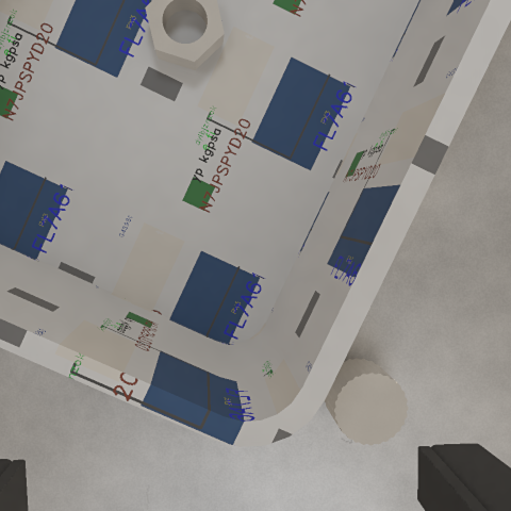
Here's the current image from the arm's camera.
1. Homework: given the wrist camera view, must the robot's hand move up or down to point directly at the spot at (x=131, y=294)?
Up
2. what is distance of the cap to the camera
21.5 centimetres
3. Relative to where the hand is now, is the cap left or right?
Right
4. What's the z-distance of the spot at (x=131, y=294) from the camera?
22.5 centimetres
